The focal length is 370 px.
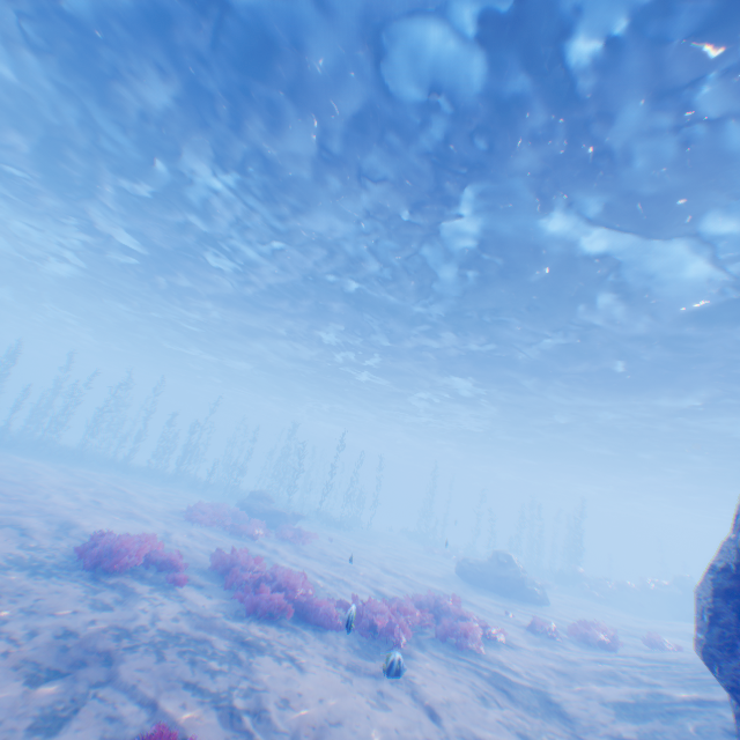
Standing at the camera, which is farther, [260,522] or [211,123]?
[260,522]

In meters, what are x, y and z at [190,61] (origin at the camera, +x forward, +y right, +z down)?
(10.05, -4.88, -8.37)

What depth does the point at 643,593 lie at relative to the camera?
30047 millimetres

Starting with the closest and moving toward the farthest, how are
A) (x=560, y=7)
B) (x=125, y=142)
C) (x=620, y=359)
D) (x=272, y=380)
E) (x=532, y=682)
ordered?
(x=560, y=7) → (x=532, y=682) → (x=125, y=142) → (x=620, y=359) → (x=272, y=380)

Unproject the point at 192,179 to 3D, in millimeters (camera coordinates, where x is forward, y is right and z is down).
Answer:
(14453, -6933, -7430)

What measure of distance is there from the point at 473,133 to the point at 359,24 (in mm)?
3700

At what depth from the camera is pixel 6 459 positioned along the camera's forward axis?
66.0 feet

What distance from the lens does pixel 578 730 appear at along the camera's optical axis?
22.6ft

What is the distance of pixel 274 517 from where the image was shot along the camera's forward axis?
72.5 ft

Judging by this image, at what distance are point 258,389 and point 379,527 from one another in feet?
78.4

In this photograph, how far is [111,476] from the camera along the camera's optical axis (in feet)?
80.7

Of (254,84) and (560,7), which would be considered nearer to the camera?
(560,7)

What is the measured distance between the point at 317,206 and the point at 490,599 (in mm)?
19416

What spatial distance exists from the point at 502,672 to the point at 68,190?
24.8 metres

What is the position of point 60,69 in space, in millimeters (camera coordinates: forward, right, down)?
(11328, -9470, -9186)

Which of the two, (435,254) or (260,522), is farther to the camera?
(260,522)

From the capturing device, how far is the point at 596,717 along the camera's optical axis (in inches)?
288

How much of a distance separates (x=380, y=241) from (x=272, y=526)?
16.9m

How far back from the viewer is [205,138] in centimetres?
1237

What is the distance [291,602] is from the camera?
29.6 feet

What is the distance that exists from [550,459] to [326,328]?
34.8 m

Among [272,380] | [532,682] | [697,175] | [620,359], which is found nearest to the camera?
[532,682]

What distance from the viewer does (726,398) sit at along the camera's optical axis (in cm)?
1983
